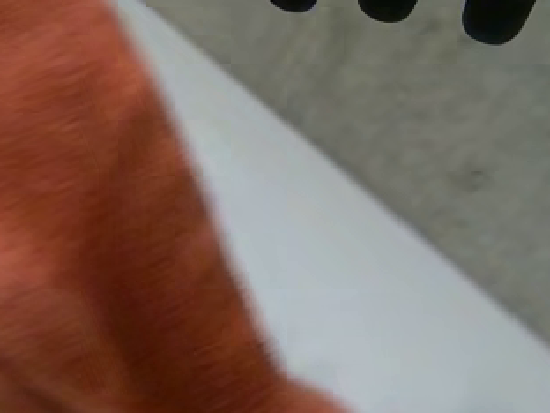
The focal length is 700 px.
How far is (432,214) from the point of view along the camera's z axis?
2.207 feet

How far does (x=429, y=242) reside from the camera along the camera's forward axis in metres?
0.67

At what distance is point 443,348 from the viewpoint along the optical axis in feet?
1.61

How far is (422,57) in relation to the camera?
661 millimetres

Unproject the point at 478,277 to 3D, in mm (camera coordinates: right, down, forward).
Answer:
(182, 66, 661)

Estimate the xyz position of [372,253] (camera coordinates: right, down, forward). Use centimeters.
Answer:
(7.5, 3.7, 56.0)

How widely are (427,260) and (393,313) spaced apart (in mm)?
157

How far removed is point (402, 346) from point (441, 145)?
0.862ft

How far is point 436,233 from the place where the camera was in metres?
0.67

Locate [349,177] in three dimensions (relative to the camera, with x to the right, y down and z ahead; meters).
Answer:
(0.070, -0.027, 0.691)

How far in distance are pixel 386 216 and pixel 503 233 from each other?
0.329 ft

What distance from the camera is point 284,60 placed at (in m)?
0.72

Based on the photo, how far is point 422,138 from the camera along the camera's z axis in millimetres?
669

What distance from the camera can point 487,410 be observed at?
0.45m

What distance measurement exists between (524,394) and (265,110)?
357 millimetres

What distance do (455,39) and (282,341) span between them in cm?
38.2

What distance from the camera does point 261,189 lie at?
525mm

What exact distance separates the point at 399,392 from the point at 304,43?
15.89 inches
